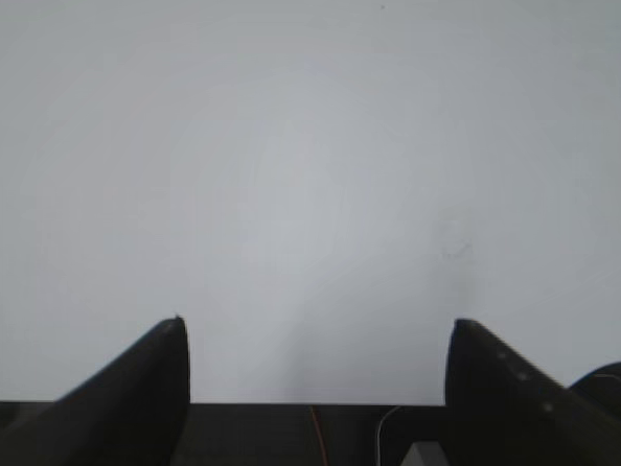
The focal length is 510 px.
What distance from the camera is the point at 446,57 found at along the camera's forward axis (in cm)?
32.0

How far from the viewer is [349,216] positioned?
0.31m

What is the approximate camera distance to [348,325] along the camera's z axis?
0.998 feet

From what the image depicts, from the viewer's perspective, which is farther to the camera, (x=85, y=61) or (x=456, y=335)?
(x=85, y=61)

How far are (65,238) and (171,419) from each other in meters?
0.25

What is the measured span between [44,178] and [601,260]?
1.128 ft

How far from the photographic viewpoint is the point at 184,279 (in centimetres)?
31.4

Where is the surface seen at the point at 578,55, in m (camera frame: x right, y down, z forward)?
(0.165, -0.109, 0.318)

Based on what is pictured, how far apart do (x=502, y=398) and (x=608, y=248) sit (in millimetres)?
257

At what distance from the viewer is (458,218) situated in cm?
30.9

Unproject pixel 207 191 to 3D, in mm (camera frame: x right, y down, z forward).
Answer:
(-65, -26, 321)

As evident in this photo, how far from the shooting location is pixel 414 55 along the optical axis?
32.2 cm

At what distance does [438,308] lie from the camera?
0.988ft

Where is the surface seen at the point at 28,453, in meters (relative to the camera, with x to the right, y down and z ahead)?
(-0.037, 0.029, 0.068)

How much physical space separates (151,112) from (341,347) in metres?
0.19

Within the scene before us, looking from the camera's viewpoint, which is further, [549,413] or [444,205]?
[444,205]

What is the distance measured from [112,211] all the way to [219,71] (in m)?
0.11

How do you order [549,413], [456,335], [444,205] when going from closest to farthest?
[549,413] < [456,335] < [444,205]

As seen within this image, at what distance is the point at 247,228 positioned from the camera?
31.6 cm

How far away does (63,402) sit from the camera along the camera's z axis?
0.08 m

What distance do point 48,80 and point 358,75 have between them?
0.652 ft

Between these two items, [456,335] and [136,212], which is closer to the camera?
[456,335]

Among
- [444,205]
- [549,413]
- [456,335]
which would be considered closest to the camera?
[549,413]
